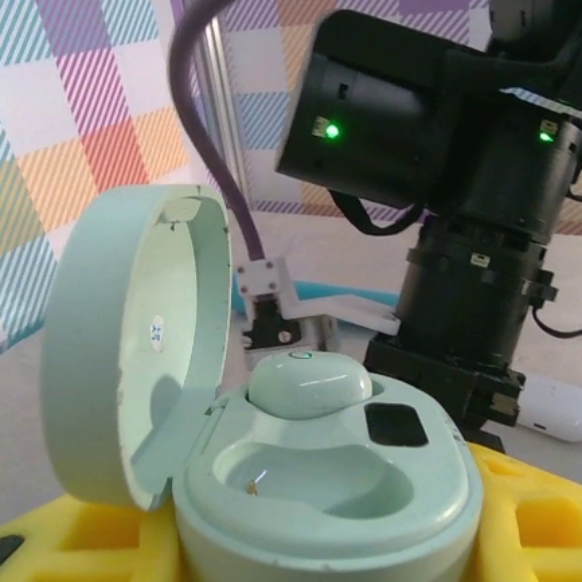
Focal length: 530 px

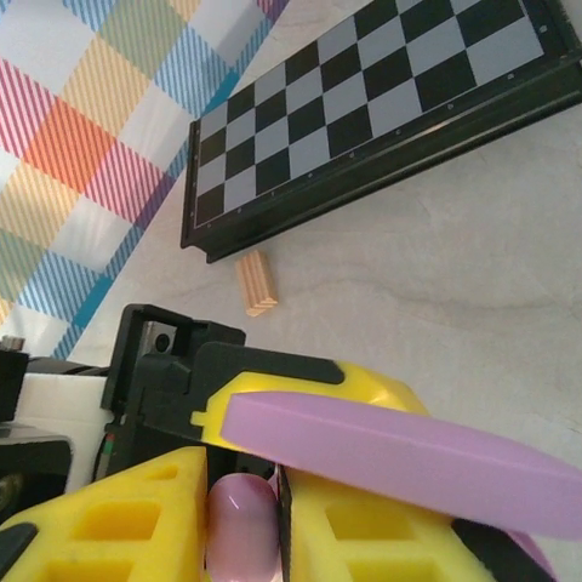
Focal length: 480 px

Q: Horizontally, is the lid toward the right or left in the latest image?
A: right
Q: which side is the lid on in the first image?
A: left
